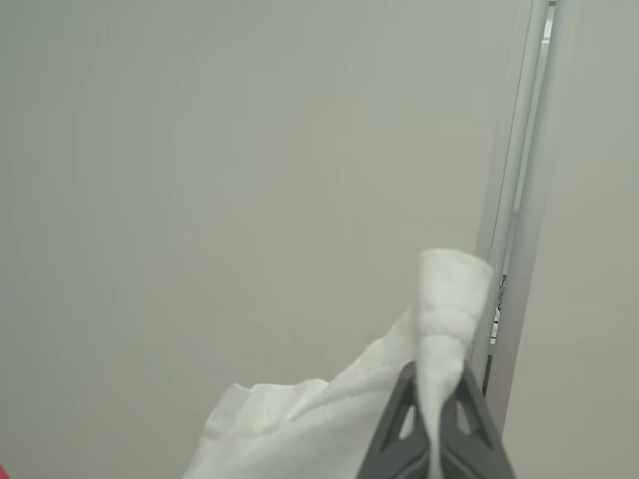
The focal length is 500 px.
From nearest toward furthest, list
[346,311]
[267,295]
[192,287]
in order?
[346,311] → [267,295] → [192,287]

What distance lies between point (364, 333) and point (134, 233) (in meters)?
0.44

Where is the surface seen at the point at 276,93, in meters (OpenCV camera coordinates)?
(-0.056, -0.205, 0.798)

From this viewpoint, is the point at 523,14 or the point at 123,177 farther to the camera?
the point at 123,177

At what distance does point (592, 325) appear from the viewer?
51.7 centimetres

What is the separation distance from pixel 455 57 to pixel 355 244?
0.882 feet

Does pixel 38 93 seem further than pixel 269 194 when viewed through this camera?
Yes

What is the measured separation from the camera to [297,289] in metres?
0.73

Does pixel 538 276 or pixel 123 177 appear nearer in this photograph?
pixel 538 276

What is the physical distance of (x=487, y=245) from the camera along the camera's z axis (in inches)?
23.48

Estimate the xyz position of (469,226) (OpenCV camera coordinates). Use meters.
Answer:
(0.184, -0.018, 0.618)

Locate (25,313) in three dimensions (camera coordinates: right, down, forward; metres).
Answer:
(-0.520, 0.140, 1.017)

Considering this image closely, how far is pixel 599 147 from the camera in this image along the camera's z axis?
1.775 feet

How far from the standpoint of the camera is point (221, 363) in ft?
2.56

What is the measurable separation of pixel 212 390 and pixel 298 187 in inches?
12.94

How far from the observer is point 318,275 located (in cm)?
72.1

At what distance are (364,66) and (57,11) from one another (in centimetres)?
63.3

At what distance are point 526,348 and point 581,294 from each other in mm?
90

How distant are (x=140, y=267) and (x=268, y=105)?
33.3cm

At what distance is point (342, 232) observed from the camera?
2.333 ft

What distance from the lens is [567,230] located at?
0.55 meters

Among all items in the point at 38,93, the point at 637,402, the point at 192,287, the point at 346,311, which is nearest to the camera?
the point at 637,402

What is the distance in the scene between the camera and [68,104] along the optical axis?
1.03m
